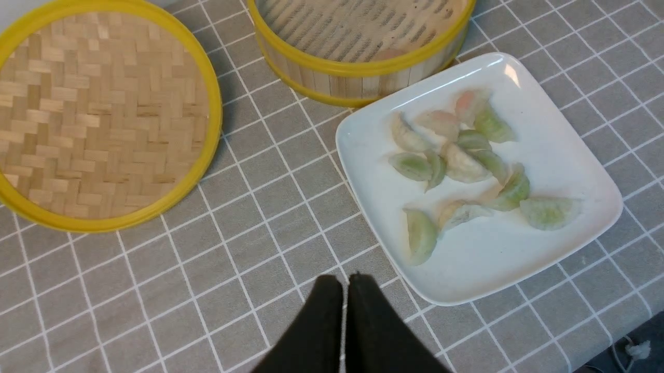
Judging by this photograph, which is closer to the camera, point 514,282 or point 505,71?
point 514,282

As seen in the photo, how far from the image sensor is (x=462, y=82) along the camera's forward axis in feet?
1.727

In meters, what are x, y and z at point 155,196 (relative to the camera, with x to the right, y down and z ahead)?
(-0.192, 0.004, 0.505)

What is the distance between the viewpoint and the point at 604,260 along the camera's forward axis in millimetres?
461

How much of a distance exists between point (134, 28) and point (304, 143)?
8.95 inches

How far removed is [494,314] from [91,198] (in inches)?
16.96

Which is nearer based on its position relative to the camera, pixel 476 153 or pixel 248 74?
pixel 476 153

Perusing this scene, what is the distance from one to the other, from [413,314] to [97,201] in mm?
351

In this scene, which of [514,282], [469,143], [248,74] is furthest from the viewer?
[248,74]

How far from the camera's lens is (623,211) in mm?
479

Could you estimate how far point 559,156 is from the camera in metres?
0.493

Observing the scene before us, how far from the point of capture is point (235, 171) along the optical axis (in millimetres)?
519

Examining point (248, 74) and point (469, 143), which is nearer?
point (469, 143)

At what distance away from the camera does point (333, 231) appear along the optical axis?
1.597 ft

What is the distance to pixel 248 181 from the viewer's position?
1.684 feet

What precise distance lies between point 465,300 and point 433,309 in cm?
3.6

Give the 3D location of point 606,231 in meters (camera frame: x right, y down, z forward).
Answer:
(0.273, 0.040, 0.472)

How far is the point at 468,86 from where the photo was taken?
52.6 cm

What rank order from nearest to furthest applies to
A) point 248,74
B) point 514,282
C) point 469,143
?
1. point 514,282
2. point 469,143
3. point 248,74

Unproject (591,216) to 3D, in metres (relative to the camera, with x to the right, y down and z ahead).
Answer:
(0.255, 0.024, 0.465)

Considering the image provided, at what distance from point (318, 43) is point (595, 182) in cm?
32.9

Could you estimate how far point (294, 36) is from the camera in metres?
0.537

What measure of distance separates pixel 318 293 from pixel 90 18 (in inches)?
21.27
